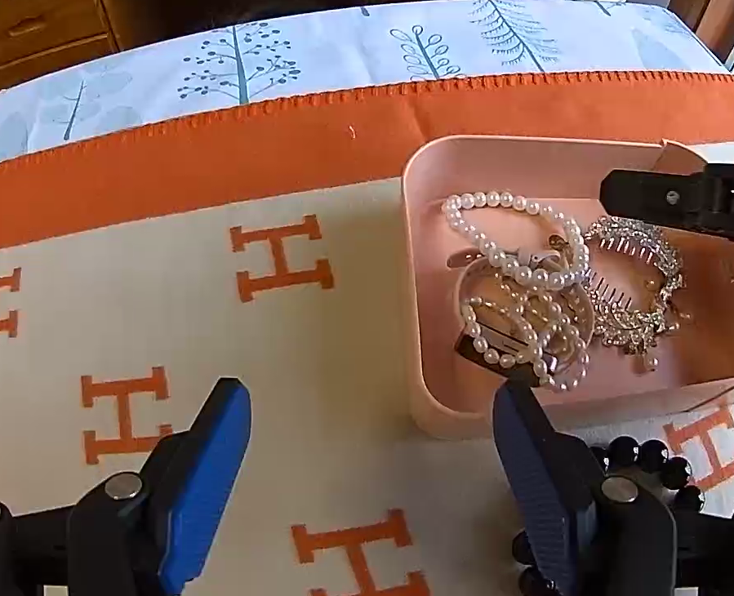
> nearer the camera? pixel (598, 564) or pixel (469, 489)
pixel (598, 564)
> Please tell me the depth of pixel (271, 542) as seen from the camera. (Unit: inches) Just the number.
7.3
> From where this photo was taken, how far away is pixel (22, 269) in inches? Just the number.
9.4
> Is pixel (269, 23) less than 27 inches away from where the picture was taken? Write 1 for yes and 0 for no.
1
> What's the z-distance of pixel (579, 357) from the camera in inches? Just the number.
7.7
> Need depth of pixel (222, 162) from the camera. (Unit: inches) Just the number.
10.8
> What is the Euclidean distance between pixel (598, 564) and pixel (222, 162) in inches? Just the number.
10.6
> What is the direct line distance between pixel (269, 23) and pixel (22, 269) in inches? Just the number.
10.1
